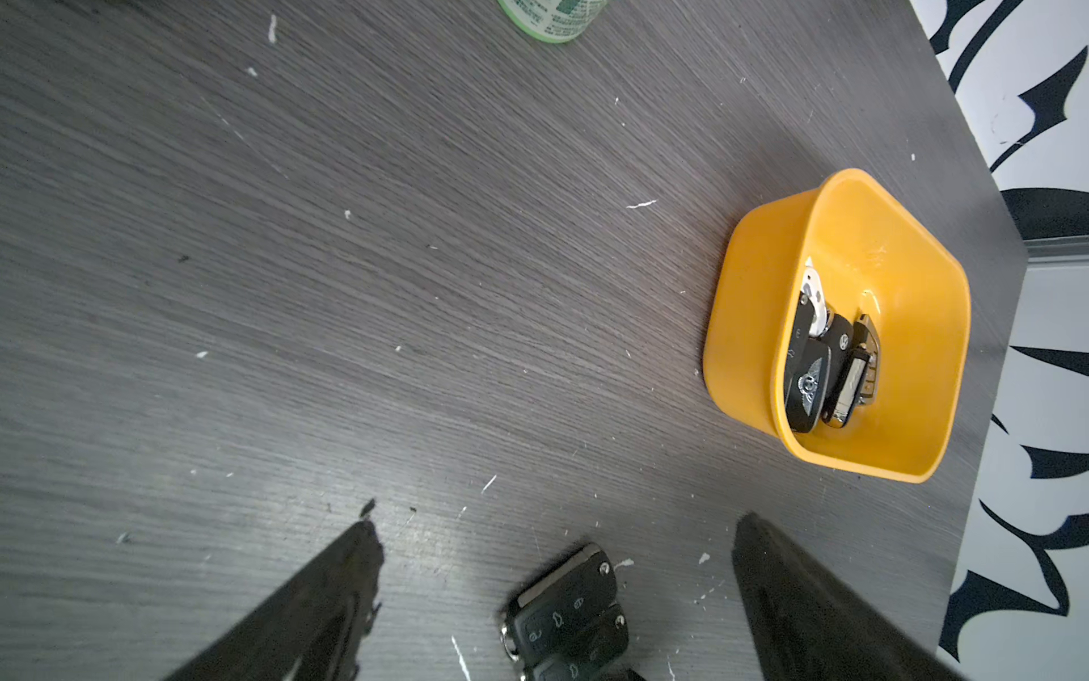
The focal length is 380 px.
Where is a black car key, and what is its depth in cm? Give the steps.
Location: (561, 604)
Edges: (539, 580), (577, 632)
Span in the image = √((577 - 539)² + (632 - 580)²) = 64 px
Real span ≈ 3.4 cm
Depth = focal length · real span / span in the image = 380 · 3.4 / 64 = 20.2 cm
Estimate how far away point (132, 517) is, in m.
0.137
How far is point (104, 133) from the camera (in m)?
0.128
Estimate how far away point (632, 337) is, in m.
0.236
